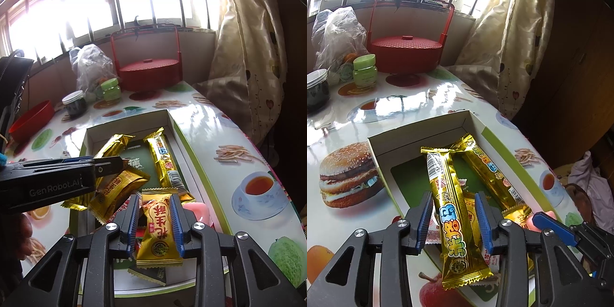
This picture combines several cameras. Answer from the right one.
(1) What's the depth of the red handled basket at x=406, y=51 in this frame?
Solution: ~260mm
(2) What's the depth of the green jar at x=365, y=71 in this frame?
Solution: ~208mm
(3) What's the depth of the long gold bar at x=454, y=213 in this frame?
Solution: ~105mm
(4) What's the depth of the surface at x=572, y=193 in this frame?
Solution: ~596mm
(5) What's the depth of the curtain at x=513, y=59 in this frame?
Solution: ~499mm
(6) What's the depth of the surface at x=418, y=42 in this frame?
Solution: ~298mm
